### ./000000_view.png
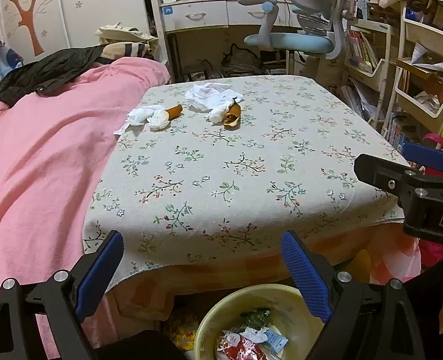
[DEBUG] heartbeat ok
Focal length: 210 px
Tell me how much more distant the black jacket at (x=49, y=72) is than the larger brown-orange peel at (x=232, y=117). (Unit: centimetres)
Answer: About 24.2 centimetres
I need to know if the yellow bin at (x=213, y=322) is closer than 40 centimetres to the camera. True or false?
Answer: True
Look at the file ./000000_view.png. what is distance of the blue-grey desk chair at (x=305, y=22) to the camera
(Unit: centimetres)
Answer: About 64.3 centimetres
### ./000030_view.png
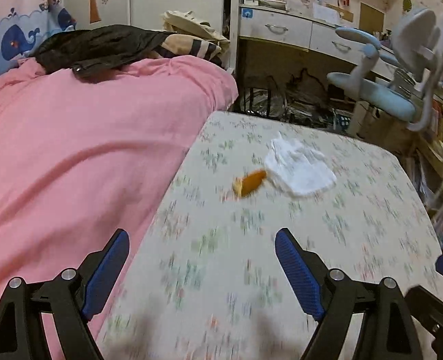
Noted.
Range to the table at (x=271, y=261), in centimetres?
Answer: About 21.3 centimetres
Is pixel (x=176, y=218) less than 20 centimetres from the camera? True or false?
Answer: False
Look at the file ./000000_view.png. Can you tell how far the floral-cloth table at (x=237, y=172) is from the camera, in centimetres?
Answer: About 26.9 centimetres
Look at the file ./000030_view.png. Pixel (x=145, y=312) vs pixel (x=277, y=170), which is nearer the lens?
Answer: Pixel (x=145, y=312)
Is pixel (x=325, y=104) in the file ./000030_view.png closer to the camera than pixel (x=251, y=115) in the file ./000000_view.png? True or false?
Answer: False
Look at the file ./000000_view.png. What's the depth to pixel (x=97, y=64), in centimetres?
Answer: About 66.0 centimetres
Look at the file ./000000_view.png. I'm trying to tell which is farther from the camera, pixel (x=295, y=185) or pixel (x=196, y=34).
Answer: Pixel (x=196, y=34)
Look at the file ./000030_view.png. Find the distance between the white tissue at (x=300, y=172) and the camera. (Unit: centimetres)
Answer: About 31.3 centimetres
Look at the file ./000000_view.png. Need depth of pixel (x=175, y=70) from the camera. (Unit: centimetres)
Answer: About 137.2 centimetres
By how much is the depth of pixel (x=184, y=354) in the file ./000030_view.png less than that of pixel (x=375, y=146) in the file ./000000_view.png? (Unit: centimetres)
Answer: 16.6 centimetres
